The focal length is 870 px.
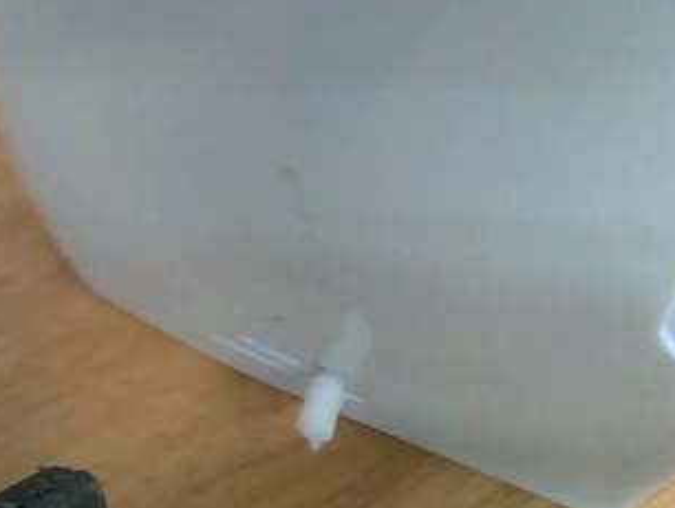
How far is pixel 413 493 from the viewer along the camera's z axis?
13.8cm

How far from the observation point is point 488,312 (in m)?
0.093

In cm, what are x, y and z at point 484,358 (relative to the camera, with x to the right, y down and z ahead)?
(1.8, 1.2, 10.2)

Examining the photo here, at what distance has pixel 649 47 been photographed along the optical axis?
0.191 ft

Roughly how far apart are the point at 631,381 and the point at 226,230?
49 mm

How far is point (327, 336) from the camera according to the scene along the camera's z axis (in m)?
0.115

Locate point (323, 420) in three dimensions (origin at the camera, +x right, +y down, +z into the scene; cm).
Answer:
(-0.2, 2.3, 12.5)

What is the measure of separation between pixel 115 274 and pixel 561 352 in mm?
67

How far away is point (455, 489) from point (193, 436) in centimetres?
4.2

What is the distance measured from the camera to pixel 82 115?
0.097 m

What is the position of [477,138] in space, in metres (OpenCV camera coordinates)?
(0.012, -0.010, 0.073)

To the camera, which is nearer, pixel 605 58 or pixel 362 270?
pixel 605 58

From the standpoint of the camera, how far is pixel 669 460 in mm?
106

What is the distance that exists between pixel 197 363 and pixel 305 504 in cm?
2.8

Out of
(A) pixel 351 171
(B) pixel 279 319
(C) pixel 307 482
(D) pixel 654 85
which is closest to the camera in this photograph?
(D) pixel 654 85

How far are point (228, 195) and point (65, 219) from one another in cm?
3.4

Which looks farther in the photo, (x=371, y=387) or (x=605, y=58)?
(x=371, y=387)

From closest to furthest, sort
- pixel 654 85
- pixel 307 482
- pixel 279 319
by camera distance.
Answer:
pixel 654 85, pixel 279 319, pixel 307 482

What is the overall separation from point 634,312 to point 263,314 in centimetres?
5.3

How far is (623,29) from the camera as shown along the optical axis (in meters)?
0.058

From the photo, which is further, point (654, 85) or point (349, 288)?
point (349, 288)

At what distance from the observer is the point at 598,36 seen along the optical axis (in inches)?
2.34

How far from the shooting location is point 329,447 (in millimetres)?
140
